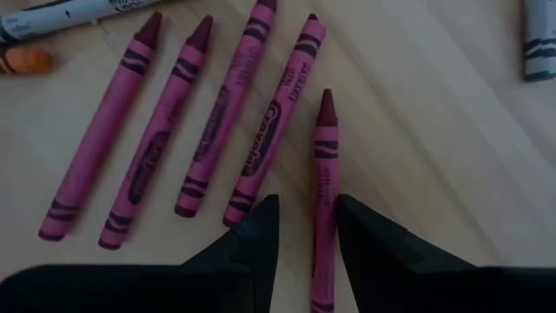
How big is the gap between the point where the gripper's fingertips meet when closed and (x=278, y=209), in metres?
0.02

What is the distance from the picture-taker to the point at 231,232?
0.07m

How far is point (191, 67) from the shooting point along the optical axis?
0.324 ft

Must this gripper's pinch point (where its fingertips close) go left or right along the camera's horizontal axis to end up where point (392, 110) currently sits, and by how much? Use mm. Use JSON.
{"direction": "right", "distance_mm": 30}

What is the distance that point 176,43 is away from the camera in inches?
4.02

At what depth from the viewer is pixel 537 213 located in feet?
0.35

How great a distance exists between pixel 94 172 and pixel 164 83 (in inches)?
1.66

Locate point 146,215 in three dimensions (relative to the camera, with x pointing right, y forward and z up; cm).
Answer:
(-5.1, 10.7, -2.2)

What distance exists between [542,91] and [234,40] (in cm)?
11.5

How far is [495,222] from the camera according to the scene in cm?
10.7

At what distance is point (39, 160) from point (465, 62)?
0.16 meters

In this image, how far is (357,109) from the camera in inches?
4.09

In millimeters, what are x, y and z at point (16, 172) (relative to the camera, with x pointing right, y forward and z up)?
(-101, 106, -6)

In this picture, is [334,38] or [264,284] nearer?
[264,284]

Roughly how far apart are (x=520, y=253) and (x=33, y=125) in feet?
0.63

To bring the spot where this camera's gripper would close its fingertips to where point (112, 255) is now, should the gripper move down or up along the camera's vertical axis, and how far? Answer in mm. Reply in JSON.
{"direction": "down", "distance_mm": 19}

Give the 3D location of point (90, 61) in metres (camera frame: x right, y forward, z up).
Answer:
(-0.070, 0.103, 0.035)

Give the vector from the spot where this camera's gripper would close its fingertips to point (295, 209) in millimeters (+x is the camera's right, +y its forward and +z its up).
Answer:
(-5, -3, -1)

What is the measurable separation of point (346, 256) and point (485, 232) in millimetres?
58

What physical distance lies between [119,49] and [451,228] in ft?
0.46

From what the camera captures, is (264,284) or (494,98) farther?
(494,98)

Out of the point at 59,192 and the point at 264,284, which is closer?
the point at 264,284

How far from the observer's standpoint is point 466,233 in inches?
4.22

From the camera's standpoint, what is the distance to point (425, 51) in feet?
0.34

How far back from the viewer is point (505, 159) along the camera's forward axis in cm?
10.5
